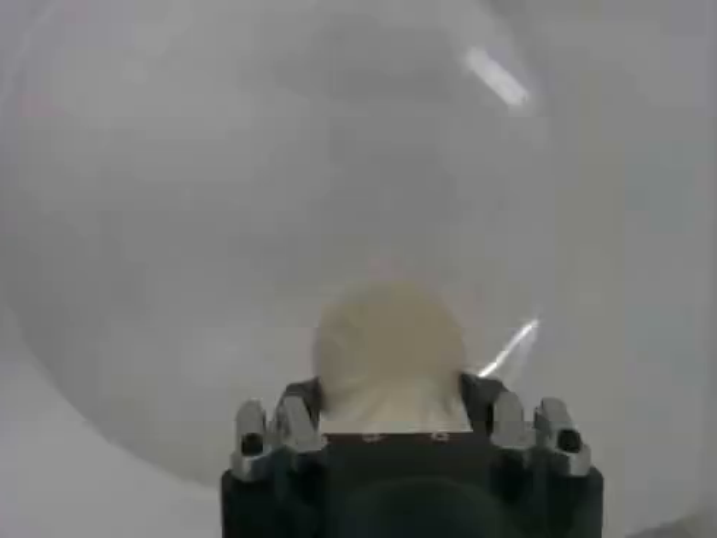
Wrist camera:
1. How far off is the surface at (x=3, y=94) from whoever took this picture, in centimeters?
21.7cm from the camera.
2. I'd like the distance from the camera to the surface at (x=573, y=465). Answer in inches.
The camera is 4.9in from the surface at (x=573, y=465).
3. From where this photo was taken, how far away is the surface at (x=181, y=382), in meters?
0.257m from the camera.
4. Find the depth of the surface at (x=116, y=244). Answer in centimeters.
About 24.5cm from the camera.
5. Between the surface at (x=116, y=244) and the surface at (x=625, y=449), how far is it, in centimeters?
Looks like 37.3cm.
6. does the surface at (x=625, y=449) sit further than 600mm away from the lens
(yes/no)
No.
